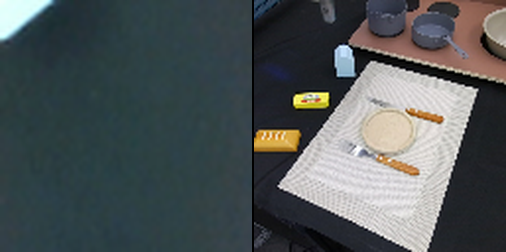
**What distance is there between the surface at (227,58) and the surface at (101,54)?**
7.2 centimetres

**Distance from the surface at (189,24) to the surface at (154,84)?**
3.3 centimetres

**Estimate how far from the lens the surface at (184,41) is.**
29.9 centimetres

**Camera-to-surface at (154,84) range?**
30.7 centimetres

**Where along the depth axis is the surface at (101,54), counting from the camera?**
29.9 centimetres

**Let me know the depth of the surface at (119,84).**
30.5 centimetres

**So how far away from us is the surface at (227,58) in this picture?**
30.4 centimetres

